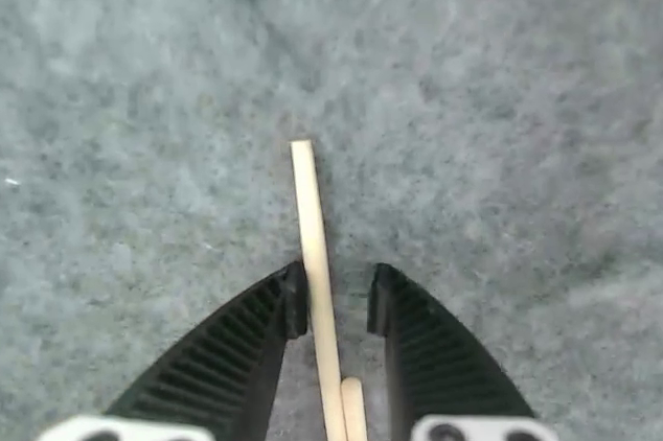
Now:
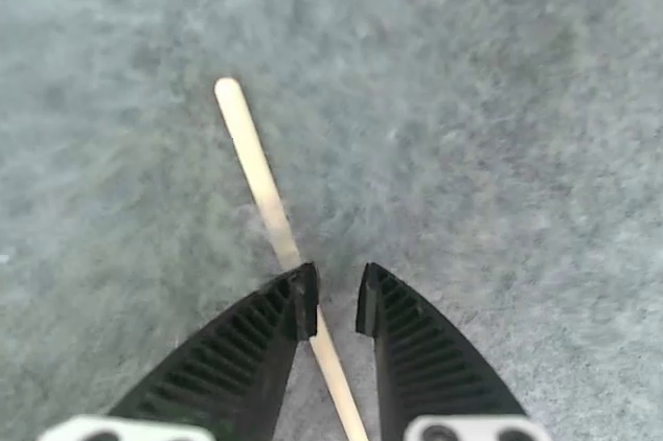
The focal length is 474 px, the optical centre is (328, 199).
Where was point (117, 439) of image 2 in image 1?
on the gripper
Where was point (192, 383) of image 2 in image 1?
on the gripper
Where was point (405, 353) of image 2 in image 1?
on the gripper
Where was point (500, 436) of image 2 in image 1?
on the gripper
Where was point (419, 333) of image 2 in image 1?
on the gripper
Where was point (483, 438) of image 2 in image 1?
on the gripper
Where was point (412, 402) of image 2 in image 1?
on the gripper
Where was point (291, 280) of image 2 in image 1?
on the gripper
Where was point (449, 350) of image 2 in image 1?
on the gripper
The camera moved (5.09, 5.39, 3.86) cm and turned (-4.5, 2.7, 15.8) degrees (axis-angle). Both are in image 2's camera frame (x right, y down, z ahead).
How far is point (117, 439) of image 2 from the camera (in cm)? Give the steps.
Match in image 1: it moves with the camera, so can't triangulate
Depth ~ 7.3 cm
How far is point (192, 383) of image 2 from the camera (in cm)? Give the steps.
Match in image 1: it moves with the camera, so can't triangulate
Depth ~ 8.8 cm
